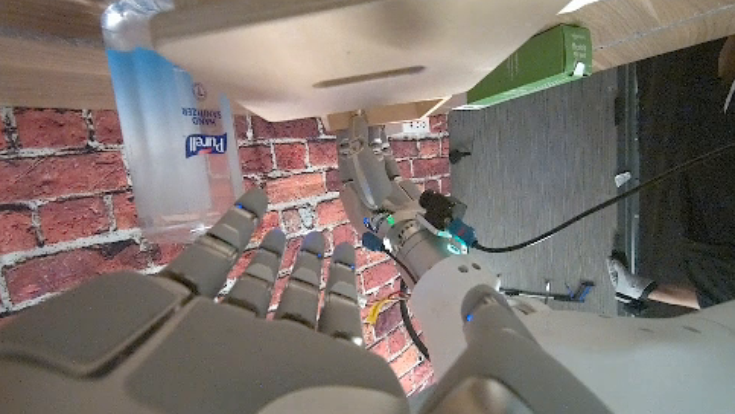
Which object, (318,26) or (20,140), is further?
(20,140)

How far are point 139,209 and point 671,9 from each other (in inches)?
27.33

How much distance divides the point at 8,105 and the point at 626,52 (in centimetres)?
102.4

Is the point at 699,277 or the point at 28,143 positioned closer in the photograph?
the point at 28,143

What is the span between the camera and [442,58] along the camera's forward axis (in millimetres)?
170

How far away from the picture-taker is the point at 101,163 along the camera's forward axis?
0.53 metres

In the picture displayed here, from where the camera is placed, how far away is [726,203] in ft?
2.87

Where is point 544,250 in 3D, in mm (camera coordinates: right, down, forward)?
(1133, 270, 2271)

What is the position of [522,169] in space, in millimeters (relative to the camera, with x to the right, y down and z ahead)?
(959, -205, 2222)

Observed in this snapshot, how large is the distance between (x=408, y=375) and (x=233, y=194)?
3.140ft

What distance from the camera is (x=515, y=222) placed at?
228.4 cm

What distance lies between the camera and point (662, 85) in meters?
1.70

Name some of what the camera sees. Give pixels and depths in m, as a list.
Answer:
- box (382, 22): 0.120 m

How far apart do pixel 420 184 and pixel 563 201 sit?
4.265ft

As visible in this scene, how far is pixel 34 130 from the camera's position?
0.47 metres

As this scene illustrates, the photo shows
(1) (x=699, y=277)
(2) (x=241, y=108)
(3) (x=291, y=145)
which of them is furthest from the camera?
(1) (x=699, y=277)

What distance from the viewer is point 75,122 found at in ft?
1.67

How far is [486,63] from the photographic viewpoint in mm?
188
